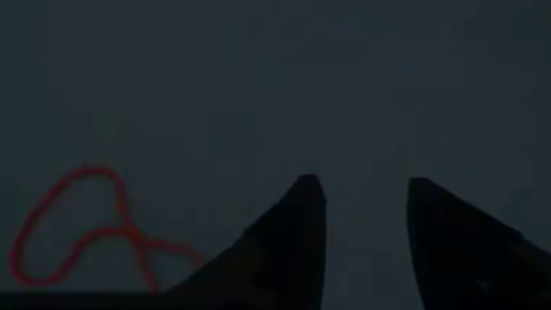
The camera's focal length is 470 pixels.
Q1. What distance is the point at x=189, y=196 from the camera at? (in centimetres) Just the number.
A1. 27.3

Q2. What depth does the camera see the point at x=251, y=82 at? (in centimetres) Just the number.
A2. 29.6

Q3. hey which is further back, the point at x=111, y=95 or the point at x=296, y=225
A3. point at x=111, y=95

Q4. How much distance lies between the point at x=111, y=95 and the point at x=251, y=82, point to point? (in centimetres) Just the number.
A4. 8.4

